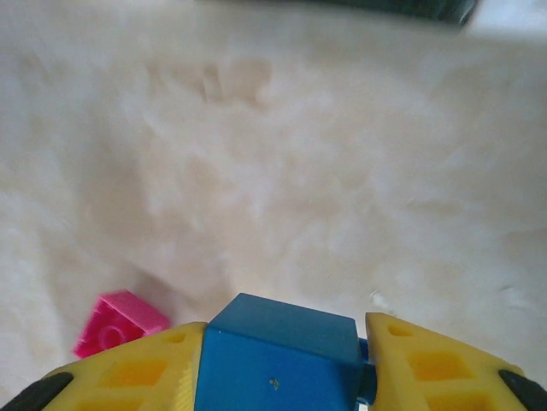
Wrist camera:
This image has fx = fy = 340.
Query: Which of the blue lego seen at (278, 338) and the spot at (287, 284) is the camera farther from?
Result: spot at (287, 284)
